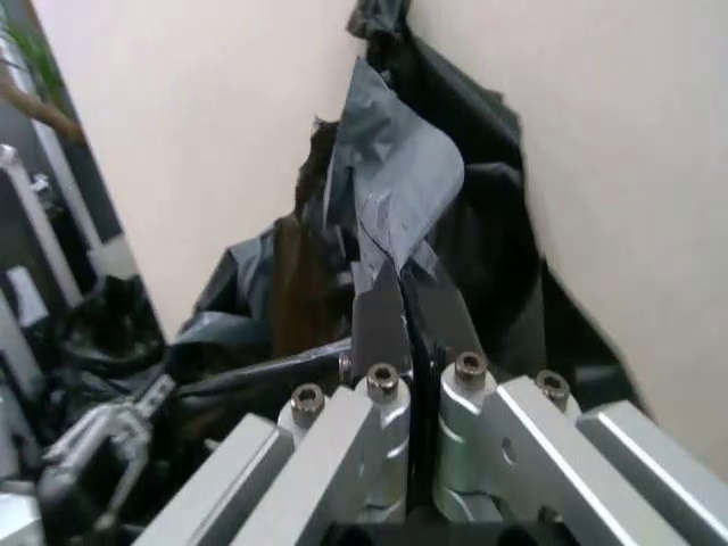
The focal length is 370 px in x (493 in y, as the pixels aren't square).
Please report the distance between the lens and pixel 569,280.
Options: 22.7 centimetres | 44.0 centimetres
44.0 centimetres
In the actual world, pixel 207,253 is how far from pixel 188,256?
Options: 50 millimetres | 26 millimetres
50 millimetres
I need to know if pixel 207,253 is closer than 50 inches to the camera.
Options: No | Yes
Yes
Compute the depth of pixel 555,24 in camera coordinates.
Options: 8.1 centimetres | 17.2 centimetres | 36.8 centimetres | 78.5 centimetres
36.8 centimetres
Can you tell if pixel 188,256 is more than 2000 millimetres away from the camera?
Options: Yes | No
No
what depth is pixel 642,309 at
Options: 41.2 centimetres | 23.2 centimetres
41.2 centimetres
